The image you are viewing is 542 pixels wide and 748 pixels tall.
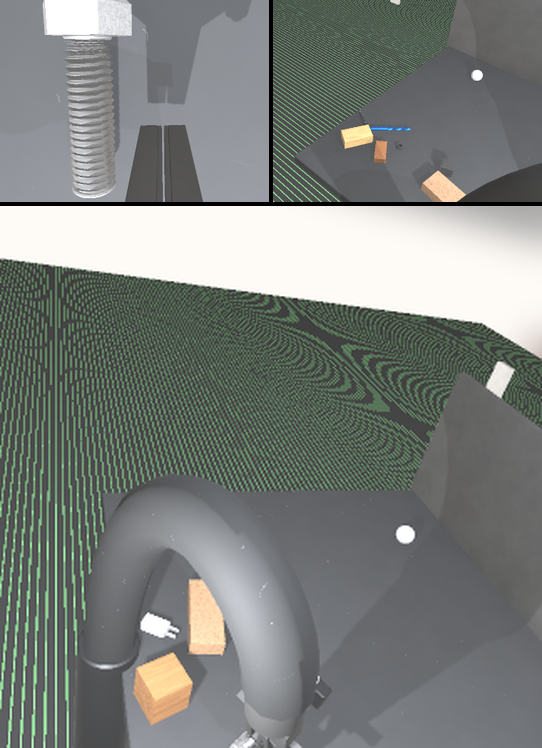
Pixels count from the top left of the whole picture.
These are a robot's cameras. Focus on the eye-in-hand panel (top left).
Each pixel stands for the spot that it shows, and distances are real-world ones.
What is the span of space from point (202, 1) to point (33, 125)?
10.3 centimetres

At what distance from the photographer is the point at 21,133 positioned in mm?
135

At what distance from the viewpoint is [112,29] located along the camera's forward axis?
9.0 cm

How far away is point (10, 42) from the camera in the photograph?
124mm

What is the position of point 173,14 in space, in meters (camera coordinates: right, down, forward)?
(0.018, -0.039, 0.109)

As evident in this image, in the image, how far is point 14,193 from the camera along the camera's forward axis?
0.144m

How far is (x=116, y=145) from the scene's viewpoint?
0.129 m

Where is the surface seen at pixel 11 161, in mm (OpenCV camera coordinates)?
(-65, 32, 140)

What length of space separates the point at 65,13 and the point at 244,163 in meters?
0.105

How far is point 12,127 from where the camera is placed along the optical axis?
0.442 feet

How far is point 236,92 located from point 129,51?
0.054m

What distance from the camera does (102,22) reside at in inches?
3.40

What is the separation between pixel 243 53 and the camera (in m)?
0.109
